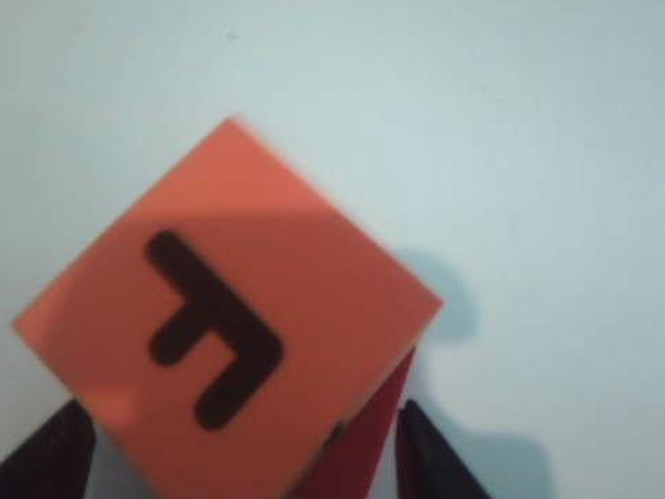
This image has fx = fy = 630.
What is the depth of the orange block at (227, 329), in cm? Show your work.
Actual size ≈ 4.9 cm
Edges: (115, 442), (341, 216)
Apparent size = √((341 − 115)² + (442 − 216)²) = 320 px
Distance = focal length × actual size ÷ apparent size = 630 × 4.9 ÷ 320 = 9.6 cm
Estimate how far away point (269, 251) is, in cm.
10.3
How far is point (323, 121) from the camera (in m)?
0.223
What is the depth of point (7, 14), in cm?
25.1
